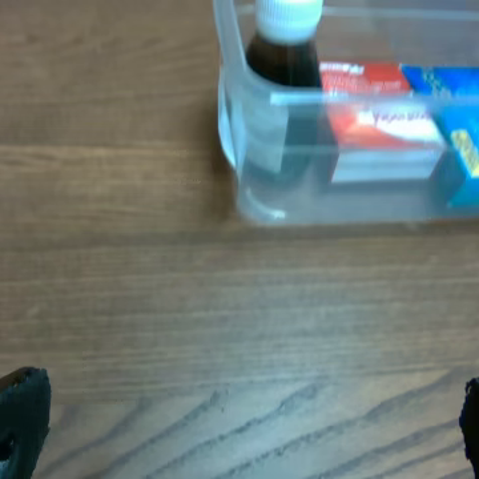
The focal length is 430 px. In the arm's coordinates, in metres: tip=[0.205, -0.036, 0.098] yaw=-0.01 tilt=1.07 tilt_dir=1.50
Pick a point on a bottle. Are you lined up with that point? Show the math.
Bottle: pixel (282, 48)
Spot straight below the gripper: (221, 462)
Error right in the image ≈ 0.015 m
Error up in the image ≈ 0.164 m
Image right, in the arm's axes = (cos(yaw), sin(yaw)) = (cos(-0.01), sin(-0.01)) = (1.000, -0.010)
Image up, in the arm's axes = (-sin(yaw), cos(yaw)) = (0.010, 1.000)
Move = error right × image right + error up × image up = 0.015 × (1.000, -0.010) + 0.164 × (0.010, 1.000) = (0.017, 0.164) m
Target = tip + move = (0.205, -0.036) + (0.017, 0.164) = (0.222, 0.128) m
Distance to move = √(0.017² + 0.164²) = 0.165 m
Lined up (within 0.02 m)? 0.165 ≥ 0.02, so no
